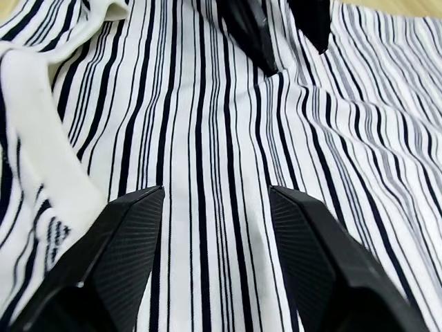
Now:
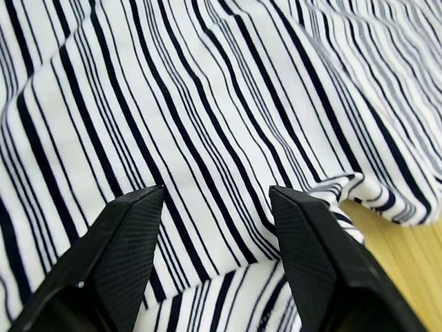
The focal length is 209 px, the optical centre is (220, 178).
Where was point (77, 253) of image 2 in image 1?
on the gripper
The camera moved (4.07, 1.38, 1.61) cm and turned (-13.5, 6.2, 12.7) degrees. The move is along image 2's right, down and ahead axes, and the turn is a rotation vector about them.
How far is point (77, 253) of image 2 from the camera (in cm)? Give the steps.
In image 1: it moves with the camera, so can't triangulate
Depth: about 5.6 cm
